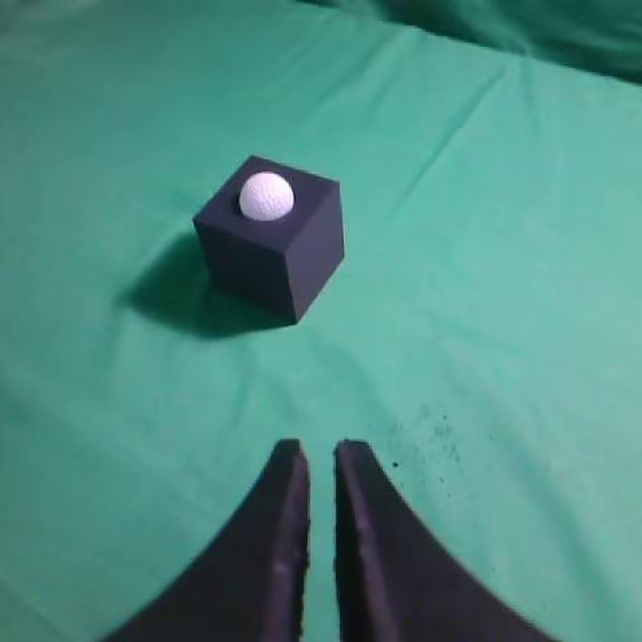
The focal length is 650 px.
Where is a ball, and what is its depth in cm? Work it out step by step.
Pixel: (266, 197)
Edges: (240, 196), (293, 196)
Apparent size = 293 - 240 = 53 px
Actual size ≈ 3.8 cm
Distance from the camera = focal length * actual size / apparent size = 650 * 3.8 / 53 = 46.6 cm
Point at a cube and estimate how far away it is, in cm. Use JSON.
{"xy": [298, 256], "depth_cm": 46.7}
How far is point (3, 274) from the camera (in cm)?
57.7
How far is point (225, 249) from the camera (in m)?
0.483
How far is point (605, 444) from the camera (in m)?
0.423
